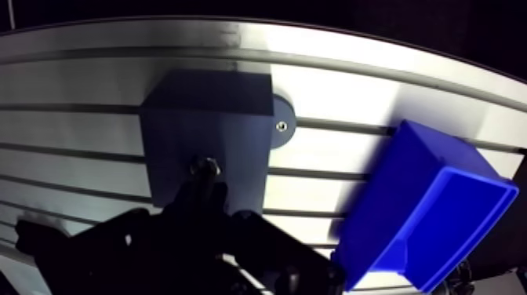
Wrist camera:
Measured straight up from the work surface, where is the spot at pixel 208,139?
0.070 metres
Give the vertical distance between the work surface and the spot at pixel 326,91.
0.000 metres
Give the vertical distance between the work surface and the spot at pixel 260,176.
0.070 metres
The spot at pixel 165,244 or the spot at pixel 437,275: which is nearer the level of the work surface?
the spot at pixel 437,275
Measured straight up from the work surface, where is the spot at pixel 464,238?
0.064 metres
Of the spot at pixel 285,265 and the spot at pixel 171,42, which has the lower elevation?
the spot at pixel 171,42
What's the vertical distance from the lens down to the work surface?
0.209 metres
